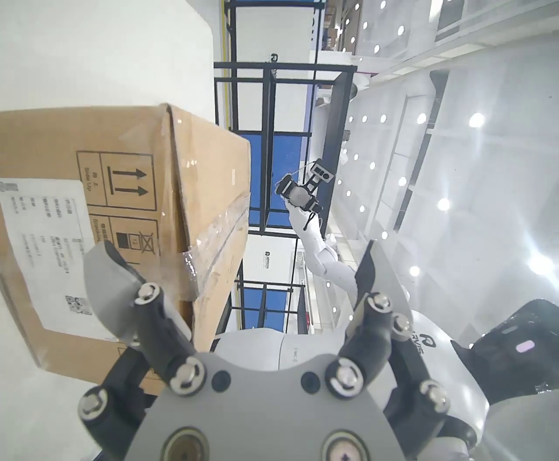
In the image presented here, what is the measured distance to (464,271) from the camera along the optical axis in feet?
11.589

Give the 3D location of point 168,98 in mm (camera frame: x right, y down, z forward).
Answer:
(-186, -254, 382)

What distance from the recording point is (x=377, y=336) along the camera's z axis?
0.067 metres

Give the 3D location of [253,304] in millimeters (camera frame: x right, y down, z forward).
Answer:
(-246, 1272, 3755)

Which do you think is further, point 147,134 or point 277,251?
point 277,251

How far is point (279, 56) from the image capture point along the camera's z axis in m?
2.433

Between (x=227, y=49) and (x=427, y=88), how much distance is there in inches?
154.63

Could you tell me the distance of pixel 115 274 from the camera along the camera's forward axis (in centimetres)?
7.7

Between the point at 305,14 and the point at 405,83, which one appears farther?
the point at 405,83

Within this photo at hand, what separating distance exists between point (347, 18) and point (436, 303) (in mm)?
6075

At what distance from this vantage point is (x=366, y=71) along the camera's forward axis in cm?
424.7

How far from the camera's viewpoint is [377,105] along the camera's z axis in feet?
16.372

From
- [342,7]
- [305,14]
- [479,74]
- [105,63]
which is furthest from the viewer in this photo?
[342,7]

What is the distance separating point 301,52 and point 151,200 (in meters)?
3.176

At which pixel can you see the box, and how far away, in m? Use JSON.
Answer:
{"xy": [131, 174], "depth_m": 0.109}

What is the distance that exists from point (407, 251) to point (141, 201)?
18.079ft

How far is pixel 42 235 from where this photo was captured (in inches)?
4.95

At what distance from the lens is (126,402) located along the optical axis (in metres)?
0.067
